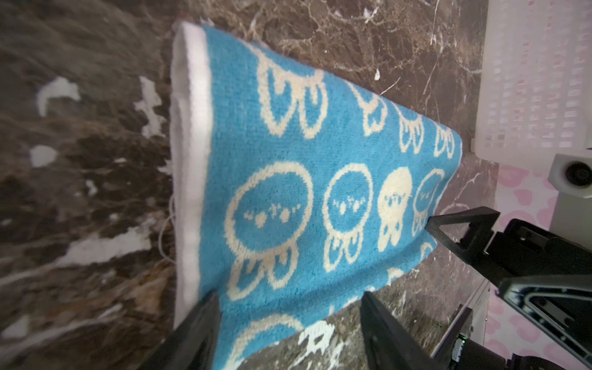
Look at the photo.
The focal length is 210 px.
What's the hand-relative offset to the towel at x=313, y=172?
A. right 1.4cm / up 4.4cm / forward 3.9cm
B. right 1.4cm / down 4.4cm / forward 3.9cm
A
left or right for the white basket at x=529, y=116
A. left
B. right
B
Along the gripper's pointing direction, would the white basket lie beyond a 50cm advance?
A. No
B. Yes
A
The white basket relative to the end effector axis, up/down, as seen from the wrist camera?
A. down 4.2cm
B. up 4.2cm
B
